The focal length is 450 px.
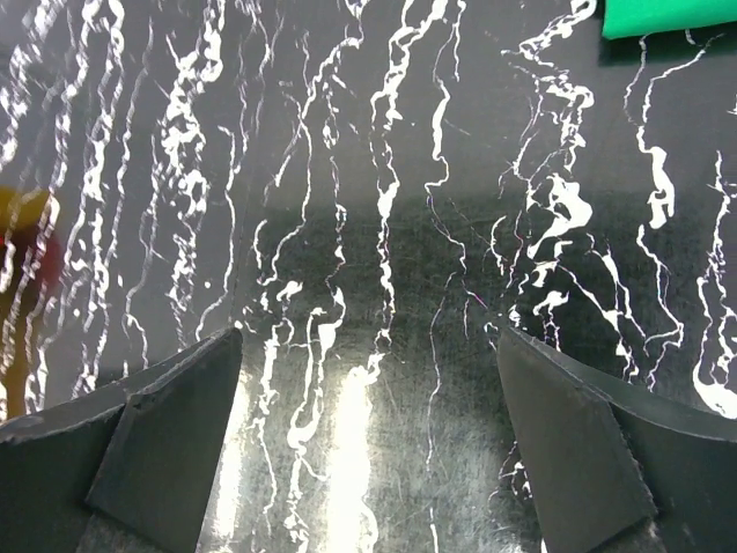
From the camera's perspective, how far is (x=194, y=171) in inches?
16.27

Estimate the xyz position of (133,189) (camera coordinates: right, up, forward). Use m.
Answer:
(-0.227, 0.084, 0.437)

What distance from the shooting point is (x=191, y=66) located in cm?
44.3

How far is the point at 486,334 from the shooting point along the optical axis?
295 mm

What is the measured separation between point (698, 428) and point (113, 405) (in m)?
0.10

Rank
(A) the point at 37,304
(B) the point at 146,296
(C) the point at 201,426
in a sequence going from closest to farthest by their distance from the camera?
(C) the point at 201,426
(B) the point at 146,296
(A) the point at 37,304

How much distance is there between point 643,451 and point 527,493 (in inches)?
9.03

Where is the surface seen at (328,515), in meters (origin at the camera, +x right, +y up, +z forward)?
(-0.028, -0.165, 0.309)

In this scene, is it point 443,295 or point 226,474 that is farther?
point 226,474

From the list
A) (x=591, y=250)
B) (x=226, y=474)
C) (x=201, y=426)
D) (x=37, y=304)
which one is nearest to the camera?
(x=201, y=426)

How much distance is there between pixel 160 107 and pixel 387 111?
0.24 m

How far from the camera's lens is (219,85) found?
42.4cm

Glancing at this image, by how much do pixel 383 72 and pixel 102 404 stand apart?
340 mm

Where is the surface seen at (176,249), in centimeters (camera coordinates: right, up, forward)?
(-17.1, 2.4, 40.3)

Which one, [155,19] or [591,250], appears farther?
[155,19]

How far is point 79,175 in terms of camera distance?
1.545 ft

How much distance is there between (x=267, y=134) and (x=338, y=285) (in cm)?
15.3

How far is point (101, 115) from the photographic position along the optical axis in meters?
0.48

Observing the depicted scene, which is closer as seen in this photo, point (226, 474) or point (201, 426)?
point (201, 426)

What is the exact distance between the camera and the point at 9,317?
467 millimetres

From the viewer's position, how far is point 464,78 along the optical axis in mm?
336

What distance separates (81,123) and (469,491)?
0.52 m

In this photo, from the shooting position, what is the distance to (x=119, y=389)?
94 mm
